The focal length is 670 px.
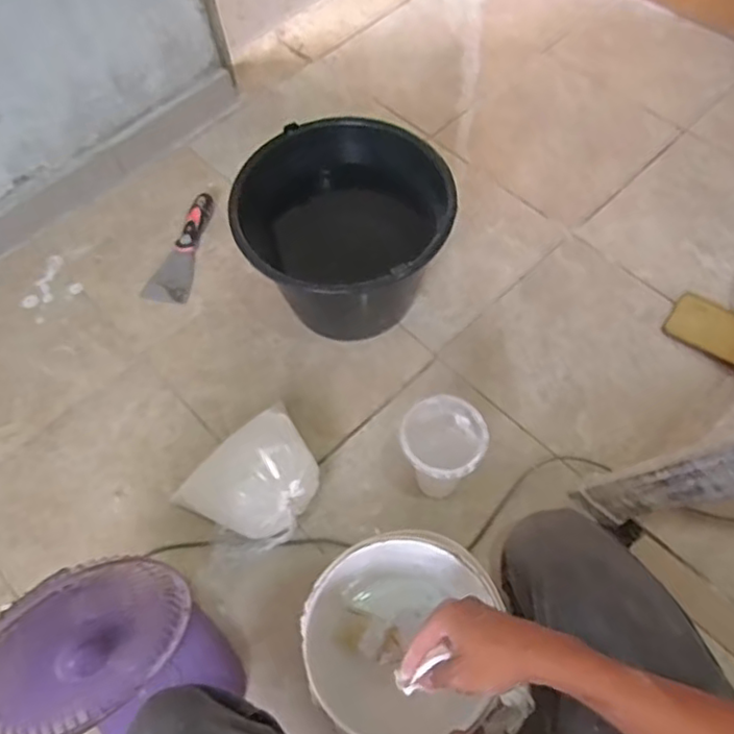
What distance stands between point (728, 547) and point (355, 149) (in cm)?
66.3

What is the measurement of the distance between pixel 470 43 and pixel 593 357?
976 millimetres

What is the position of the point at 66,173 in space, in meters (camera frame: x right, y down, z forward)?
(-0.463, -0.297, 1.025)

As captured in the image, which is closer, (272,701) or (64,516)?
(272,701)

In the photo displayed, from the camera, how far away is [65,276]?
999 millimetres

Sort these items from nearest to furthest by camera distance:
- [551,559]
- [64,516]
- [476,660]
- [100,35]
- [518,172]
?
[476,660] < [551,559] < [64,516] < [100,35] < [518,172]

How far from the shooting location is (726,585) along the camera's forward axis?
763 mm

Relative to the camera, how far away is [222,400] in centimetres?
90.5

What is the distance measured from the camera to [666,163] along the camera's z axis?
1.04m

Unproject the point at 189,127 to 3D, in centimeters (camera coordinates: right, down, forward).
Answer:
(-29.8, -40.1, 111.7)

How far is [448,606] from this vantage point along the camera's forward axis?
1.797ft

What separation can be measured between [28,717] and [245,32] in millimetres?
1266

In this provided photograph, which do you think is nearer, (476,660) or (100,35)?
(476,660)

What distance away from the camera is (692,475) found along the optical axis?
2.046ft

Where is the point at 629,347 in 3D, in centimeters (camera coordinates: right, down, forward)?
(36.0, -2.6, 91.4)

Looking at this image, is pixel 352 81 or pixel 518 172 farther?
pixel 352 81

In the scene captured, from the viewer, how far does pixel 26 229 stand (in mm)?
1014

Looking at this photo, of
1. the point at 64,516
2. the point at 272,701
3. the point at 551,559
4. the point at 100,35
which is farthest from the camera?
the point at 100,35

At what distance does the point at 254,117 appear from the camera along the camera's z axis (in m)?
1.13

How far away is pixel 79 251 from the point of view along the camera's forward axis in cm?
102.5

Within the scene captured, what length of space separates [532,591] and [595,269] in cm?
51.0

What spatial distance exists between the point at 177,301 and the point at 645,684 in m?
0.77

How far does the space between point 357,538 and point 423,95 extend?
2.590ft
